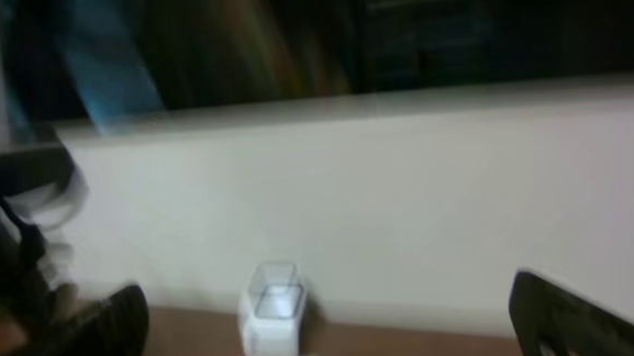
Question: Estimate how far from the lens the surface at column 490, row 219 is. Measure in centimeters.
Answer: Depth: 57.2 centimeters.

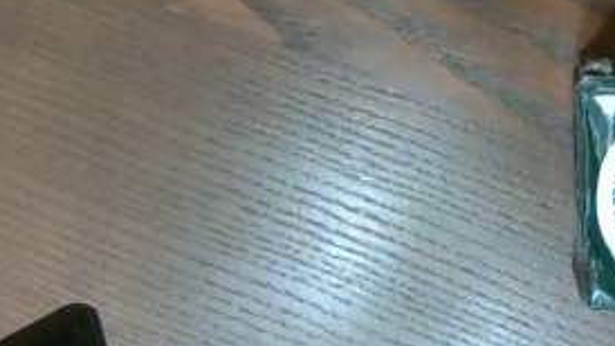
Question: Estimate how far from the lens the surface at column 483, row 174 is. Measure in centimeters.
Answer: Depth: 20.3 centimeters.

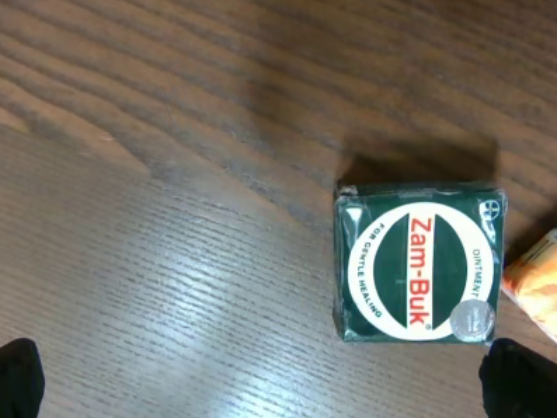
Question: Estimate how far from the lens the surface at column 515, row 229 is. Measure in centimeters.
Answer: Depth: 19.7 centimeters.

